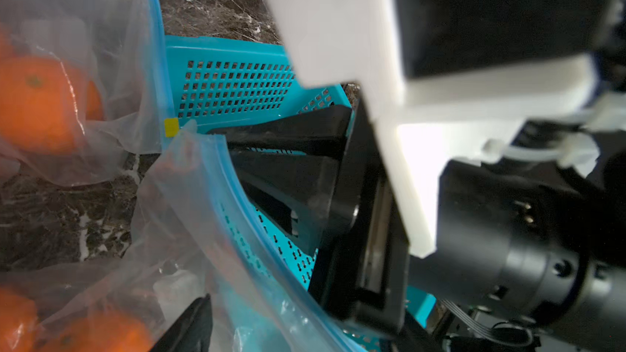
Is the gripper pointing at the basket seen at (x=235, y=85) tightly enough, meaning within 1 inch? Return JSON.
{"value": false}
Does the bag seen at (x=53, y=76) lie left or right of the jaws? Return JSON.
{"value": "left"}
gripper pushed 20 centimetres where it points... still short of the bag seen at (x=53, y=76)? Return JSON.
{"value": false}
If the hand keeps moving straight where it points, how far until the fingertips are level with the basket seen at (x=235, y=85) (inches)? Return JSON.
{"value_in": 10.3}
